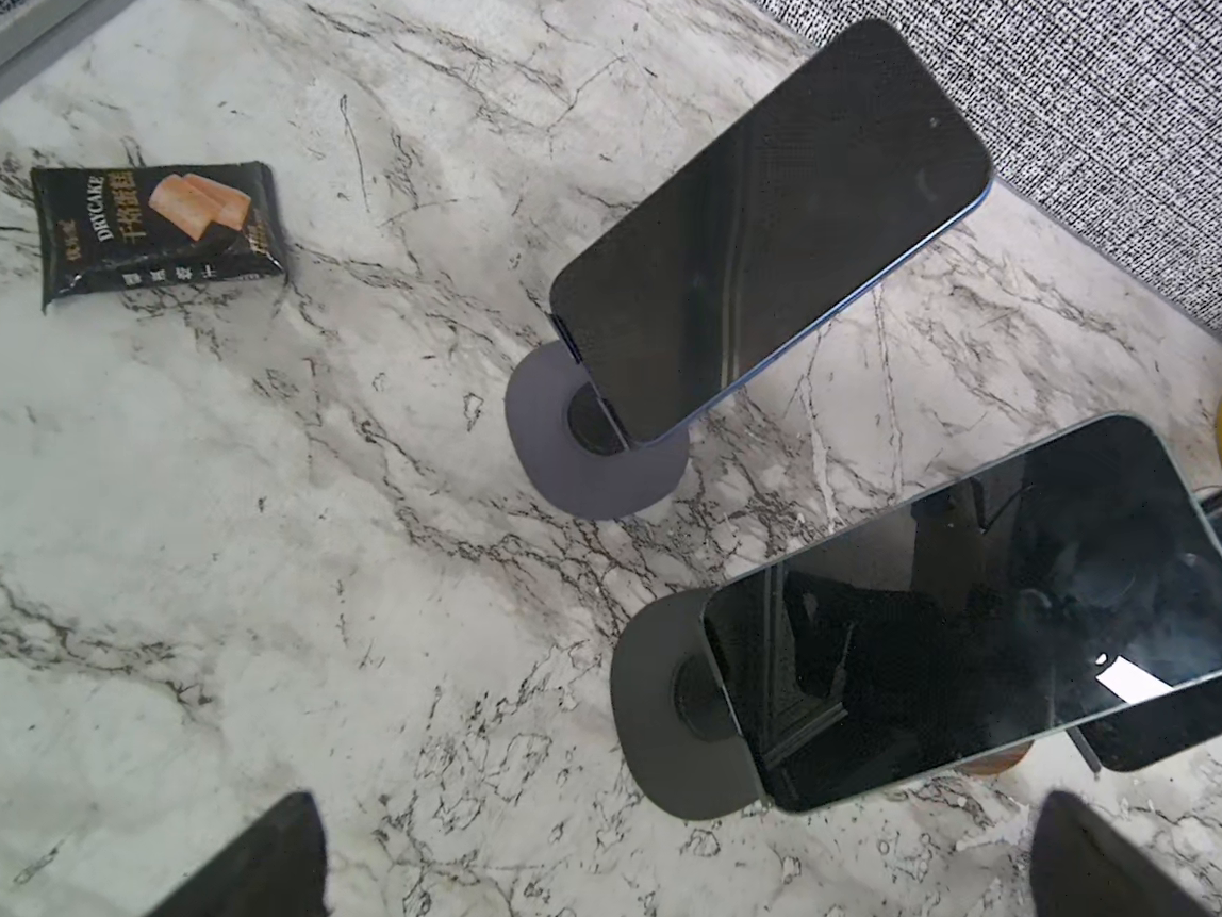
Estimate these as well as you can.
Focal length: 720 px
> How wide do my fingers need to spread to hold the black snack packet? Measure in inches. Answer in a sentence.
The true width of the black snack packet is 1.7 inches.
> depth from camera for the black snack packet
Measure in inches. Answer in a sentence.
The camera is separated from the black snack packet by 10.0 inches.
> How much distance separates the camera from the dark grey stand at (676, 730)? Measure in inches. Answer in a sentence.
The z-distance from the camera to the dark grey stand at (676, 730) is 11.0 inches.
